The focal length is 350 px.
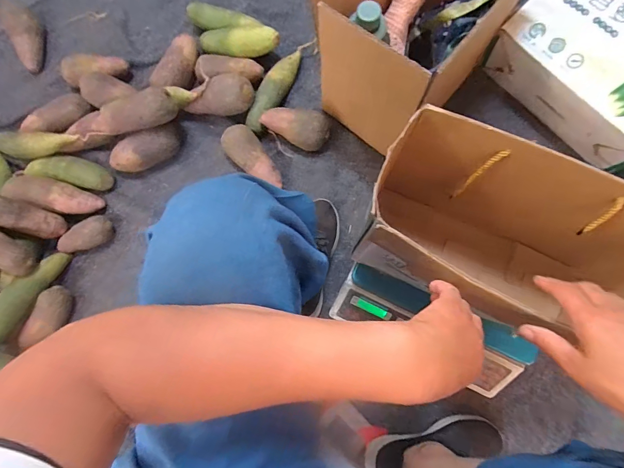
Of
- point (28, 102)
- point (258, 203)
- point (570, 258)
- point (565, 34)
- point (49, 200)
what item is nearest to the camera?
point (258, 203)

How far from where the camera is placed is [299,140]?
716 mm

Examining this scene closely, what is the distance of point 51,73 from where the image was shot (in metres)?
0.865

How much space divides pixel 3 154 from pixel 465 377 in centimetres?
99.2

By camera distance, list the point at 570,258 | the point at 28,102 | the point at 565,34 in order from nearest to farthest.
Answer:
1. the point at 570,258
2. the point at 565,34
3. the point at 28,102

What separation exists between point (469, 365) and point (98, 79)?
0.870 meters

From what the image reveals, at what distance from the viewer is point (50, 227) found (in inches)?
28.08

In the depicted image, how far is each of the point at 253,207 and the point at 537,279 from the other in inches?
11.78

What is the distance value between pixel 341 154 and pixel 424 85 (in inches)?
11.46

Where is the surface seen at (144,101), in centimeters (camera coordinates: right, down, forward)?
(-31.5, -25.0, 66.9)

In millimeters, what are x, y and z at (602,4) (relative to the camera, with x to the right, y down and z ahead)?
(519, -410, 633)

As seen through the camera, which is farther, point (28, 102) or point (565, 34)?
point (28, 102)

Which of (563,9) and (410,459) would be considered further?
(563,9)

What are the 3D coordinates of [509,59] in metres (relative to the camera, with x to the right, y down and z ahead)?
(0.398, -0.352, 0.715)

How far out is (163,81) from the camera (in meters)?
0.765

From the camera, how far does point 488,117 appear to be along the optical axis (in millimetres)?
803

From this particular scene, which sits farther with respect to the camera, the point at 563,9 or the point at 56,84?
the point at 56,84

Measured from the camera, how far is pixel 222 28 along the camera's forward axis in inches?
30.80

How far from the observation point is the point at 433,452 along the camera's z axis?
1.687ft

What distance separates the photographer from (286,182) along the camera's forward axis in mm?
753

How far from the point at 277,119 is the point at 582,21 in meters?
0.580

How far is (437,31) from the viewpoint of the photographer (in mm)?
705

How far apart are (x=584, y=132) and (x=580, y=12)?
0.215m
